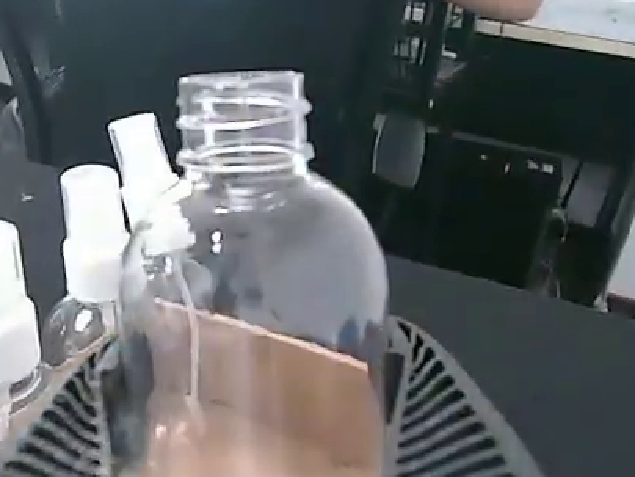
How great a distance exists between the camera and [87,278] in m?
0.224

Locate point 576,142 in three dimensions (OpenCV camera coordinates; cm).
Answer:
(59.1, -22.1, 164.5)

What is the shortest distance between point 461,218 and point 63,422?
5.237 feet

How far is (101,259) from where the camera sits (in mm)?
224

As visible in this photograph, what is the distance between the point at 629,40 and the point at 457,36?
369 mm

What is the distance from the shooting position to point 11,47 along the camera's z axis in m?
0.905

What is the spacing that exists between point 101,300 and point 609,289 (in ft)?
5.604

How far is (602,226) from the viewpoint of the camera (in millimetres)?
1712

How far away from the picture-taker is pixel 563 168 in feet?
5.528

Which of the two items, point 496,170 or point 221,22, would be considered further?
point 496,170

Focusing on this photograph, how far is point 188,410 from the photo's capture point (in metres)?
0.111

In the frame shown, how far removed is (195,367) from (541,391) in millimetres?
297

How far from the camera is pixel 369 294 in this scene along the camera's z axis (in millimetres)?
117

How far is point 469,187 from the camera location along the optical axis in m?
1.610

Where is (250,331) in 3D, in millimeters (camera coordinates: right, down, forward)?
(-10, 14, 108)

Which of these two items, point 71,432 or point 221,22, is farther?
point 221,22

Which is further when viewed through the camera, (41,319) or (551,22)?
(551,22)

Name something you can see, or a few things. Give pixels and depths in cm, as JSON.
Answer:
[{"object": "bottle", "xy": [250, 245], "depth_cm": 11.0}]
